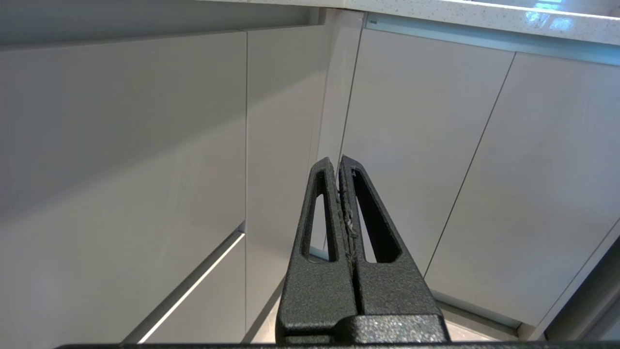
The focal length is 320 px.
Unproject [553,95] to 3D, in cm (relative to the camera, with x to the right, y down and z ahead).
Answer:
(48.5, -16.6, 61.5)

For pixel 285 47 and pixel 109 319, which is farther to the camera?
pixel 285 47

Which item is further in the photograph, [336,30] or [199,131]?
[336,30]

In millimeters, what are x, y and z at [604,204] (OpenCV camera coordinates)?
(635, 53, 666)

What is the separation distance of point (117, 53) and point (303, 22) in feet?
1.31

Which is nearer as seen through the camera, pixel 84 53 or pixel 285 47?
pixel 84 53

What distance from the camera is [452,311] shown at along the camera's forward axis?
1.01 metres

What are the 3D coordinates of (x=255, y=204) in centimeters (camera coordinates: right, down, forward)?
(-9.9, 4.7, 58.3)

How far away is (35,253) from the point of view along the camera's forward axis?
238 millimetres

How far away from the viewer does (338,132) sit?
2.725 feet

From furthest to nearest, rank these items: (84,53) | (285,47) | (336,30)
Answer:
(336,30)
(285,47)
(84,53)

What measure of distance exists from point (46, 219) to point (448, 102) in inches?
28.17

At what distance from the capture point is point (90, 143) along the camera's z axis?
25.4 cm

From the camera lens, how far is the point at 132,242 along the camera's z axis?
0.33 meters

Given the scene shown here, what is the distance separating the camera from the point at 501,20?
0.57 metres

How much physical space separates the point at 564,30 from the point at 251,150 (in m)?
0.58

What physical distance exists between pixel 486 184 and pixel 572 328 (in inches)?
17.45

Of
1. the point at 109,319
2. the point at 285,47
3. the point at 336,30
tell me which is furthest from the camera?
the point at 336,30

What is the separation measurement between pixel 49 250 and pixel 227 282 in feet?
1.16

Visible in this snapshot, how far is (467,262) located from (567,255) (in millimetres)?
225

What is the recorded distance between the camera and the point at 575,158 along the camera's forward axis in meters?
0.65

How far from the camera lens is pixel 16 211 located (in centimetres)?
21.7

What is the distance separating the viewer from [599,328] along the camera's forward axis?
71.2 centimetres
